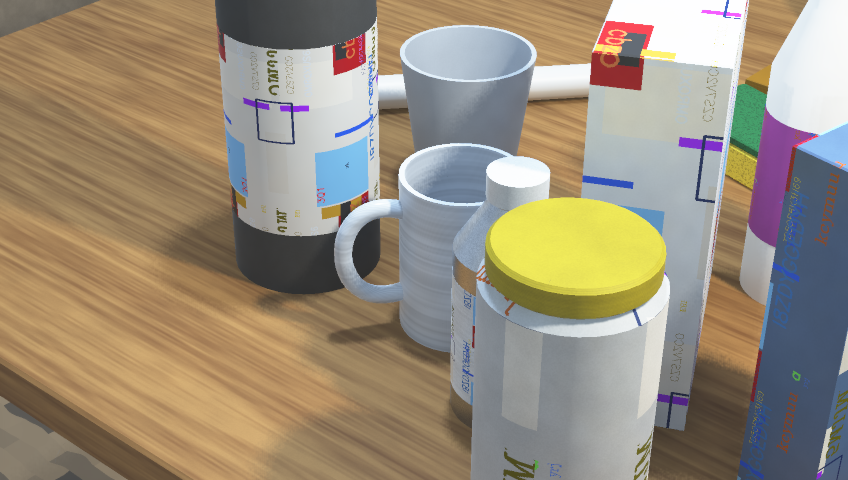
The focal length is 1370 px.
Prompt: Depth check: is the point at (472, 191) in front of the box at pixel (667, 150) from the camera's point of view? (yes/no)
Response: No.

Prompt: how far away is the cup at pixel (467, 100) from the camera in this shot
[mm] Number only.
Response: 830

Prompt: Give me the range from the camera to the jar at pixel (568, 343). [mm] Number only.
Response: 551

